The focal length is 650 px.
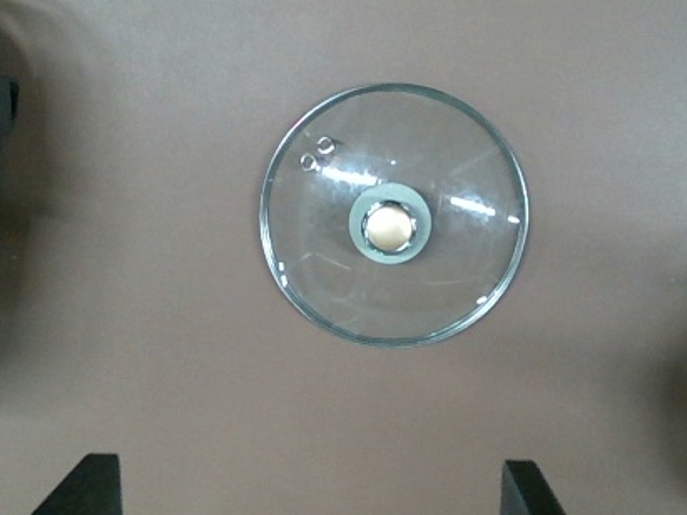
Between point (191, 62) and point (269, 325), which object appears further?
point (269, 325)

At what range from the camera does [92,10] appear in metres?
0.570

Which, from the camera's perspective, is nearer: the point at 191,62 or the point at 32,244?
the point at 191,62

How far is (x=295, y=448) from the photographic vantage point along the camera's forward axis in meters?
0.636

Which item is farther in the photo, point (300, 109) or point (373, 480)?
point (373, 480)

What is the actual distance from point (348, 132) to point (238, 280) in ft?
0.559

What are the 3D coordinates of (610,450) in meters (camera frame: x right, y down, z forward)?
(0.254, 0.184, 0.612)

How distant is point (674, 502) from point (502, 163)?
36.9cm

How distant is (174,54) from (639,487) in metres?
0.592

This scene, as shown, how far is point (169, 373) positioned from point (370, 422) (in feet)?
0.655

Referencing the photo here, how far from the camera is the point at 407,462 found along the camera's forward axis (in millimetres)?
630

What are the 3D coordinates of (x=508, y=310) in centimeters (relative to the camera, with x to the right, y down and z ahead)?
(15.2, 4.8, 59.5)

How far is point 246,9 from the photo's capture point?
0.560m

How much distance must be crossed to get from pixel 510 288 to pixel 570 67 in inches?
7.88

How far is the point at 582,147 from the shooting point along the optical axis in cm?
56.2

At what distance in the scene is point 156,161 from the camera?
23.32 inches

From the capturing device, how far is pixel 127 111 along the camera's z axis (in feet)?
1.921

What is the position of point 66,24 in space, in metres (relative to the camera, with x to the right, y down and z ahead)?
(-0.247, -0.208, 0.574)

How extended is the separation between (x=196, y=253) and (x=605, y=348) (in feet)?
1.278

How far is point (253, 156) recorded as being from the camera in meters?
0.585

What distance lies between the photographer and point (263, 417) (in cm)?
63.3
